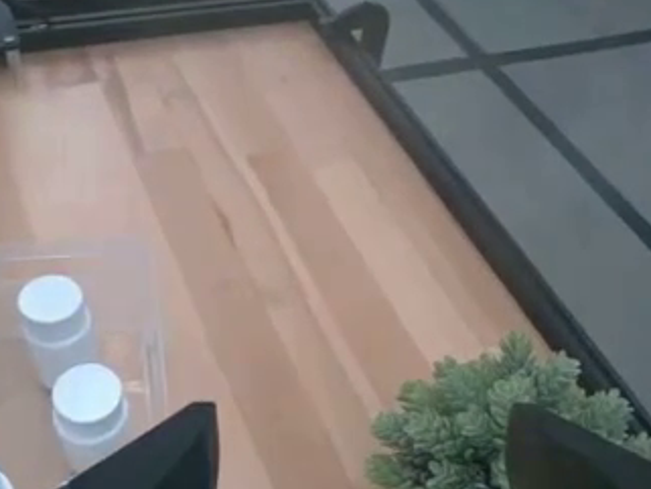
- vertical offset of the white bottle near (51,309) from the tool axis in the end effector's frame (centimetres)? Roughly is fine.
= 6 down
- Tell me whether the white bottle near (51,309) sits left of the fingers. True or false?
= True.
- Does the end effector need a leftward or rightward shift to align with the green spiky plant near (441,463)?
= right
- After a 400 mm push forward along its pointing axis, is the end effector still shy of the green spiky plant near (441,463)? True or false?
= False.
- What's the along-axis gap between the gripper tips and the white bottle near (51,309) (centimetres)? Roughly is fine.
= 26
